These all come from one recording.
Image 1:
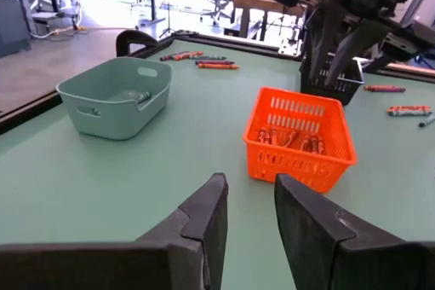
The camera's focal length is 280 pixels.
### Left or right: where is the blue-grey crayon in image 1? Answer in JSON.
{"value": "right"}

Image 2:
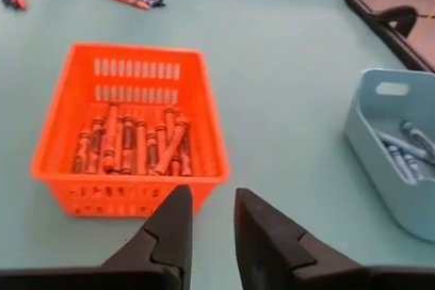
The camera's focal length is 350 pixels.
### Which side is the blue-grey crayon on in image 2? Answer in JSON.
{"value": "right"}

